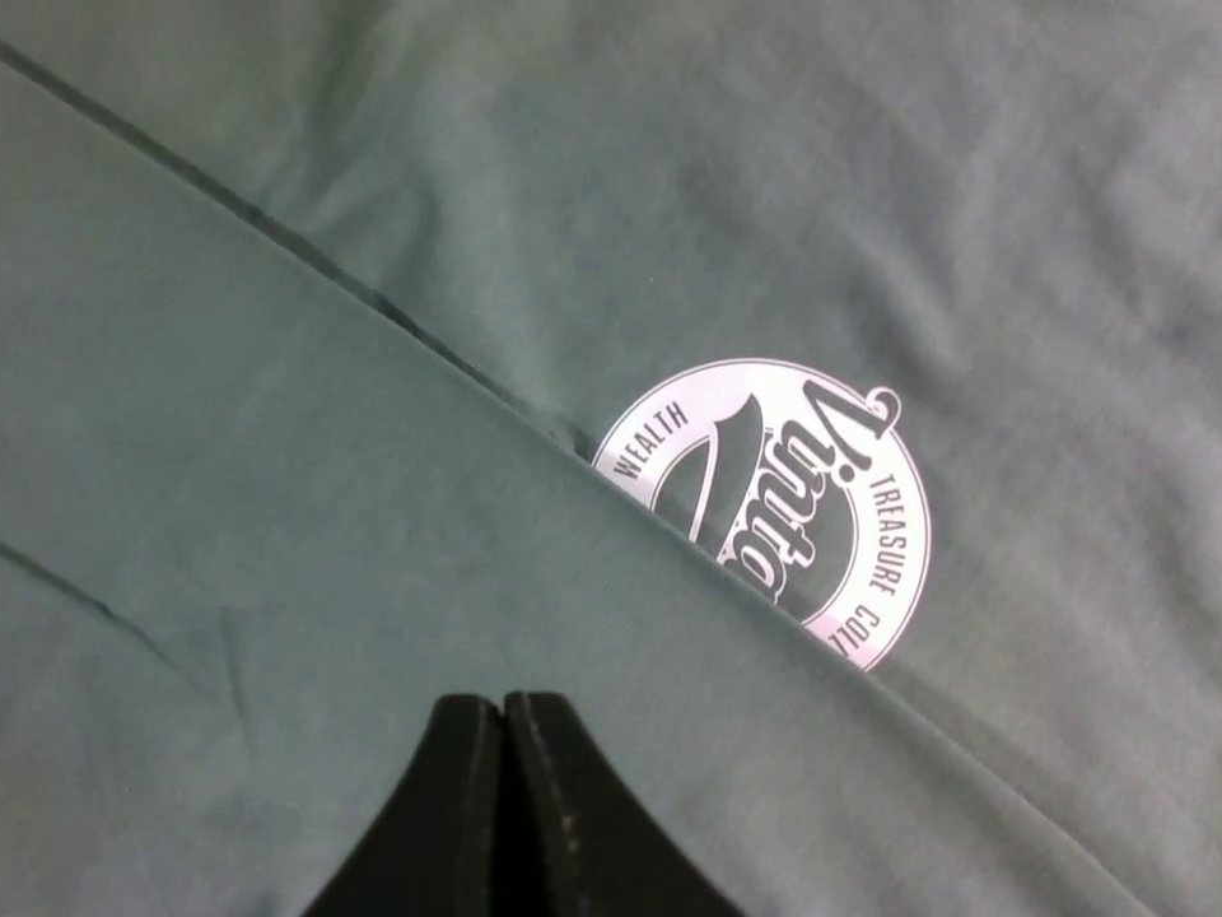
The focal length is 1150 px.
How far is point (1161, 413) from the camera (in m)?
0.271
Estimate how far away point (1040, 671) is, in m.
0.269
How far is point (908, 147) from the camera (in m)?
0.279
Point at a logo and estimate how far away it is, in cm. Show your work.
Pixel: (752, 450)
Edge pixels: (672, 378), (926, 567)
Size in the image = sqrt((926 - 672)**2 + (567 - 378)**2) = 317 px
True size ~ 7.4 cm
Distance from the camera = focal length * true size / size in the image = 1150 * 7.4 / 317 = 26.8 cm
